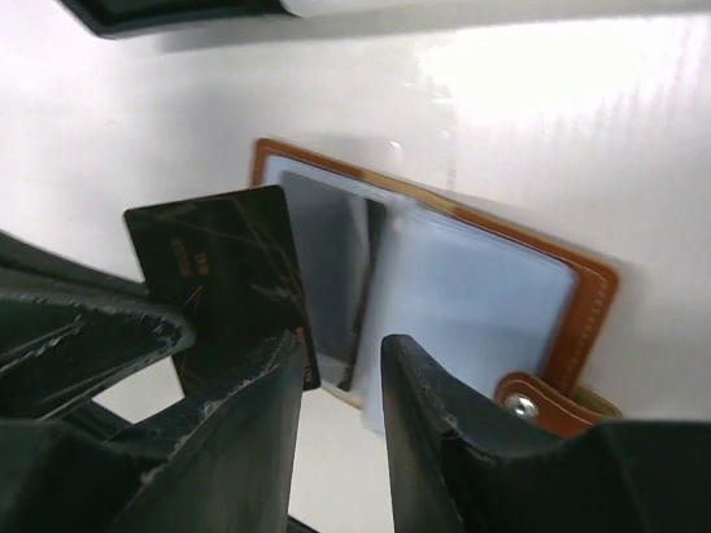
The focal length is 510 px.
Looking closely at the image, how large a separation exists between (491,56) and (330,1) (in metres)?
0.054

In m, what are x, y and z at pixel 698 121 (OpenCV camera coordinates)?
(0.093, -0.039, 0.138)

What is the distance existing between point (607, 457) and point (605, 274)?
0.139 metres

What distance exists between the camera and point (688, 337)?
14.9 centimetres

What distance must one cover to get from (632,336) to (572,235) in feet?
0.119

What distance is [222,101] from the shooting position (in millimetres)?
240

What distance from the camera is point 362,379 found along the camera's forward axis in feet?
0.714

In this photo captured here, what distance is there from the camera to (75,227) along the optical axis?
0.346 metres

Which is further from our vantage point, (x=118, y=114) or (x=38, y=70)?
(x=38, y=70)

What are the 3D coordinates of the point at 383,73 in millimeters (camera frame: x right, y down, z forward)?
(10, -71, 189)

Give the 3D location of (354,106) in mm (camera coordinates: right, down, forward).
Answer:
(0, -62, 199)

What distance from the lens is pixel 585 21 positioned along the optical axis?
0.487 ft

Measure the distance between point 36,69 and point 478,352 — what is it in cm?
33.5

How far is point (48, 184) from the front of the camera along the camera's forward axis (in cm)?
35.7

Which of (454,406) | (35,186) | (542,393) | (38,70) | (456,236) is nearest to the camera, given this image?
(454,406)

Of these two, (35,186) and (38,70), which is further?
(35,186)

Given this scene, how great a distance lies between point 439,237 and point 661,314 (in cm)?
7.3

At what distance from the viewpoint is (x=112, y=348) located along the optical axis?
0.177 metres

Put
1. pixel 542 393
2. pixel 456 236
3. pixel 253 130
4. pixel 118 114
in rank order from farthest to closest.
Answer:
pixel 118 114, pixel 253 130, pixel 456 236, pixel 542 393

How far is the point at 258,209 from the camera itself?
0.546 ft

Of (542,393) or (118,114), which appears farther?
(118,114)

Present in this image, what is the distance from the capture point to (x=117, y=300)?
17.4 cm

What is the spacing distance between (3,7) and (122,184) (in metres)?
0.163
